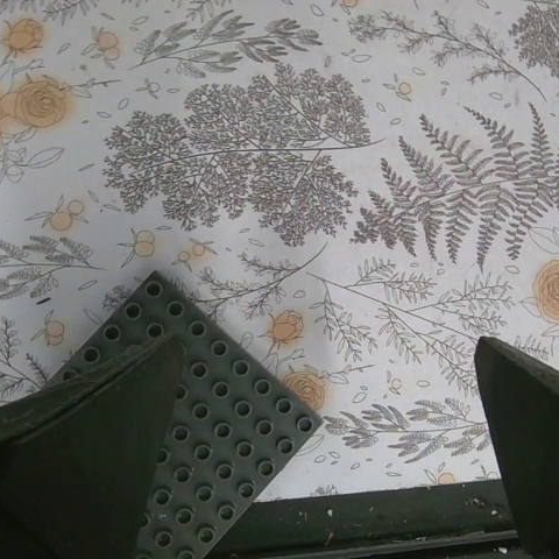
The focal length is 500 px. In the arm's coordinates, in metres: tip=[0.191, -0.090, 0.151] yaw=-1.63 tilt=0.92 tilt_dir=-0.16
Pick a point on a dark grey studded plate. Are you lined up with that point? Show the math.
Dark grey studded plate: at (240, 427)
Going straight down, the gripper lands at: (298, 326)
Error right in the picture ≈ -0.033 m
Error up in the picture ≈ -0.056 m
Picture right, in the arm's axes = (cos(yaw), sin(yaw)) = (cos(-1.63), sin(-1.63)) = (-0.059, -0.998)
Picture up, in the arm's axes = (-sin(yaw), cos(yaw)) = (0.998, -0.059)
Move = error right × picture right + error up × picture up = -0.033 × (-0.059, -0.998) + (-0.056) × (0.998, -0.059) = (-0.054, 0.036) m
New position = tip + move = (0.191, -0.090) + (-0.054, 0.036) = (0.137, -0.054) m
Distance to move = √((-0.054)² + 0.036²) = 0.065 m
Lined up (within 0.02 m)? 0.065 ≥ 0.02, so no
